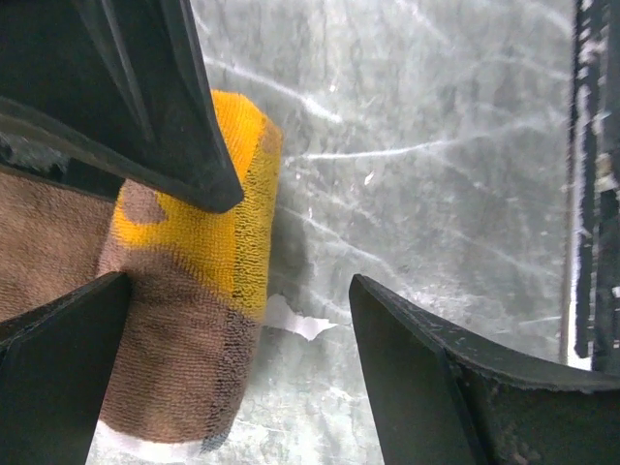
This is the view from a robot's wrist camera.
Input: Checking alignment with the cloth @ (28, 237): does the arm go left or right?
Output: Left.
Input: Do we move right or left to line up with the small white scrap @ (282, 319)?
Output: Right.
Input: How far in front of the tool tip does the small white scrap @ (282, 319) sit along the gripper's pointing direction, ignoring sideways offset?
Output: 0.6 inches.
